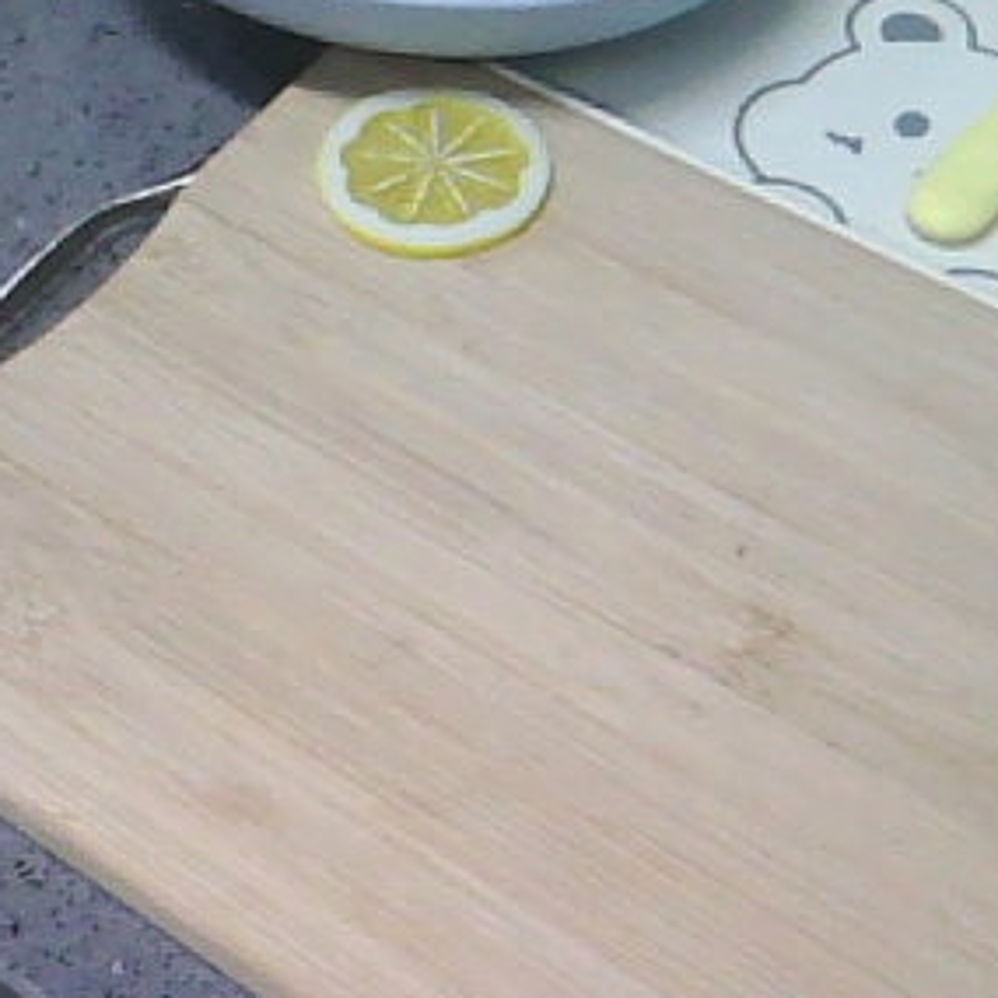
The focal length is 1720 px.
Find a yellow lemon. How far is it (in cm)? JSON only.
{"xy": [428, 169], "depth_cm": 43.4}
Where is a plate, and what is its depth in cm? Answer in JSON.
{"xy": [435, 19], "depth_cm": 42.9}
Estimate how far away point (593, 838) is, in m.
0.346
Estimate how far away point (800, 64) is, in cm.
47.5
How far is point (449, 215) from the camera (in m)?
0.426
